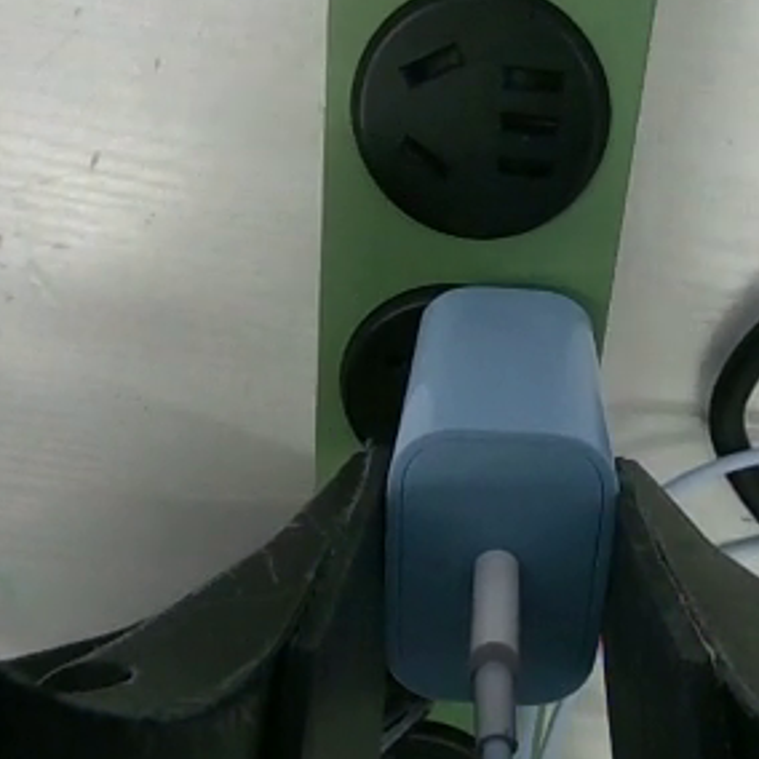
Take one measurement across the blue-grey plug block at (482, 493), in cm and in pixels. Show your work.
Real span ≈ 2.7 cm
Edge pixels: (388, 490), (615, 498)
Span in the image = √((615 - 388)² + (498 - 490)²) = 227 px
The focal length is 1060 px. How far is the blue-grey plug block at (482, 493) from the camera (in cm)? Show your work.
Distance from the camera = focal length × real span / span in the image = 1060 × 2.7 / 227 = 12.6 cm
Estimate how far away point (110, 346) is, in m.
0.205
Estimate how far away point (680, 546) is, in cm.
10.7
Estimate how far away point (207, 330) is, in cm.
20.3
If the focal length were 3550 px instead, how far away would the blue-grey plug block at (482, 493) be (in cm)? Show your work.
Distance from the camera = focal length × real span / span in the image = 3550 × 2.7 / 227 = 42.2 cm
